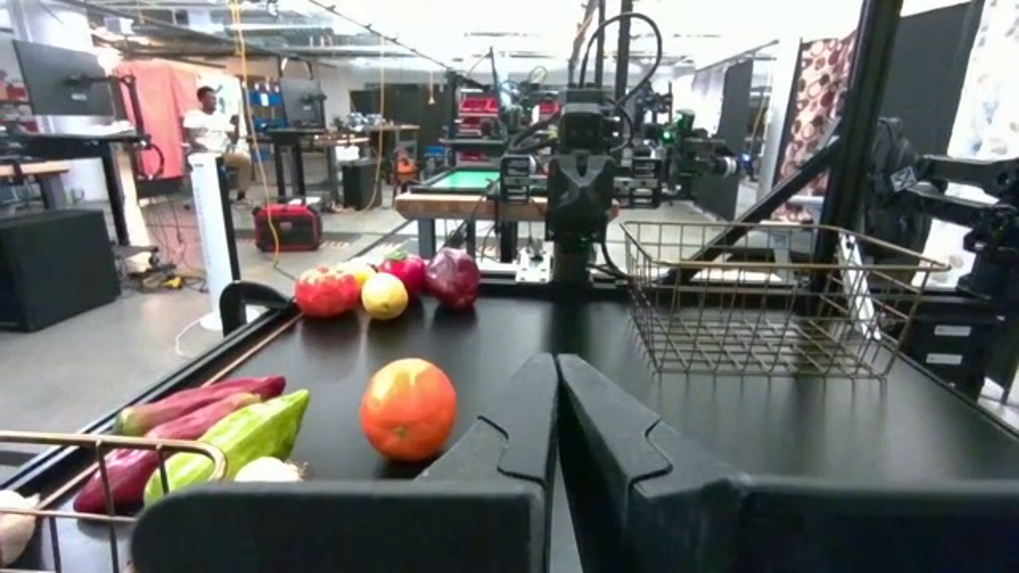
Flicking between left and right images of a stereo camera here, which would appear to jump less: the yellow fruit @ (384,293) or the green pepper @ (252,435)?
=> the yellow fruit
Would a student be correct in claiming the camera is closer to the green pepper @ (252,435) than to the yellow fruit @ (384,293)?
=> yes
